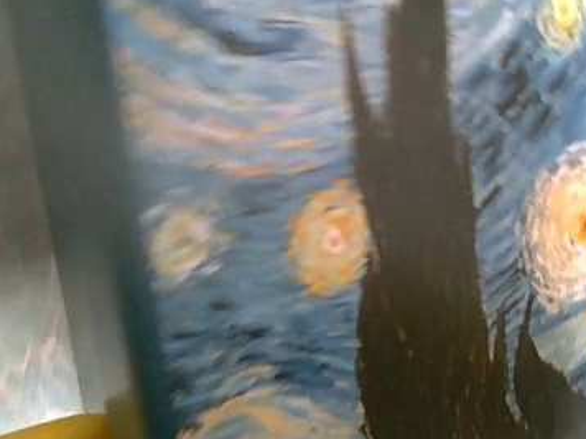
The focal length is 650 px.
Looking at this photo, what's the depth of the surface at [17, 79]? 11.9cm
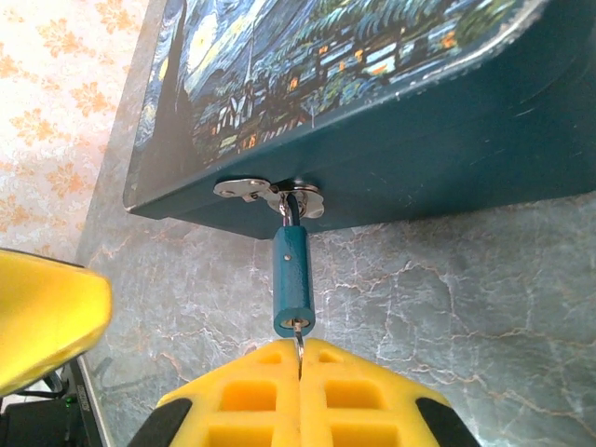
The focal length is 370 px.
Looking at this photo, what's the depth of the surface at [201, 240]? 27.2cm
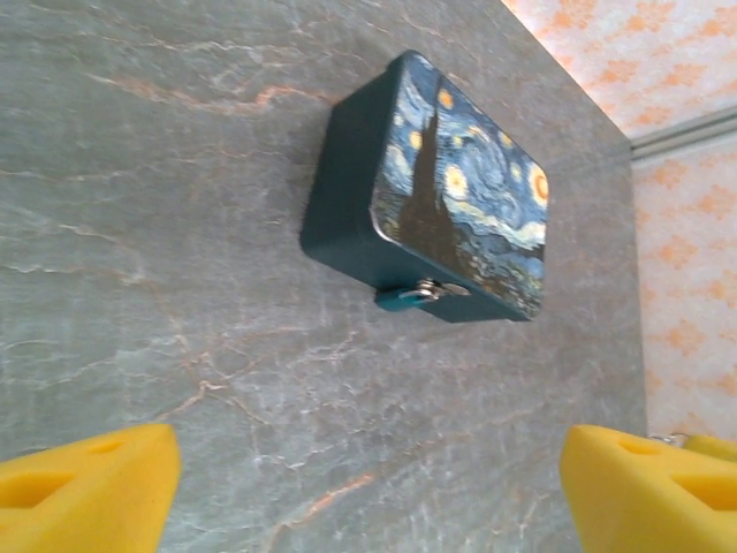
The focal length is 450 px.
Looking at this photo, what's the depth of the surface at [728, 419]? 63.9cm
